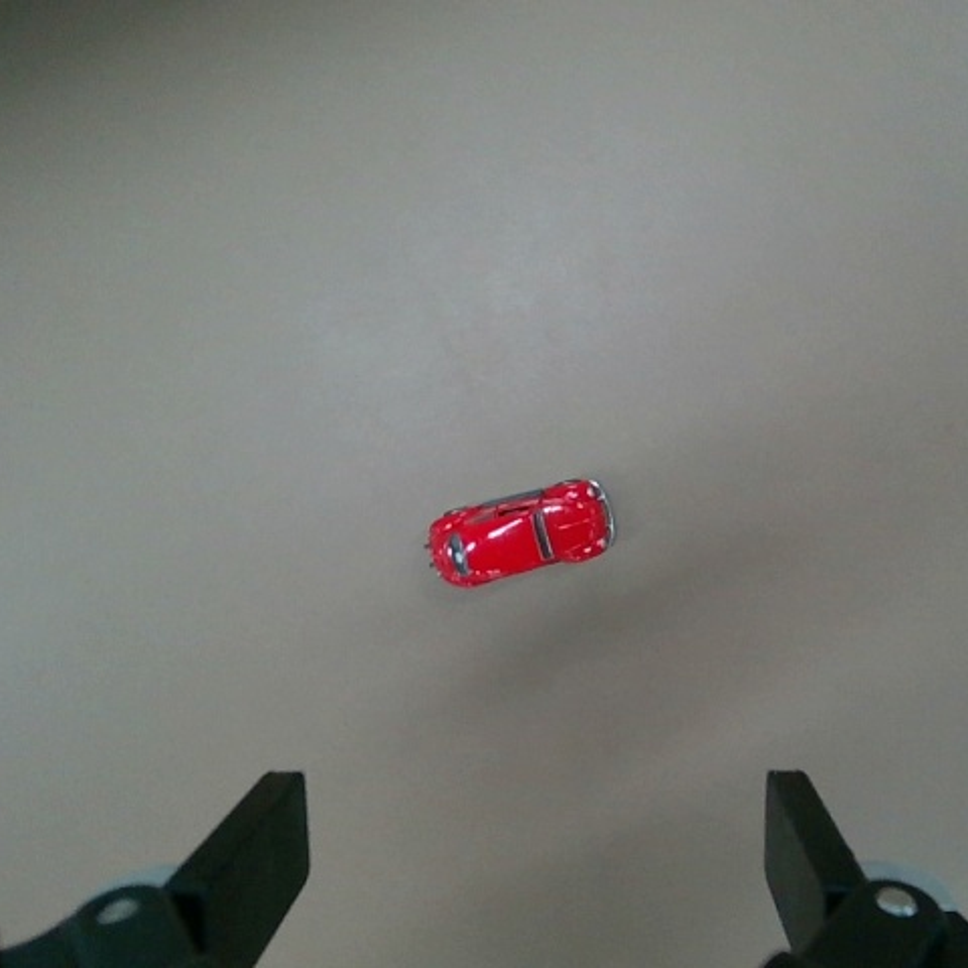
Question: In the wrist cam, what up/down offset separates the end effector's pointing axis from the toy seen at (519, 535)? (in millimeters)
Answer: Estimate: 13mm up.

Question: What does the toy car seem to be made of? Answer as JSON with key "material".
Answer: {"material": "painted metal or plastic"}

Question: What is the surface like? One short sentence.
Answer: It is a plain, smooth, greyish surface.

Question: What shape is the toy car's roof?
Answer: Rounded and curved

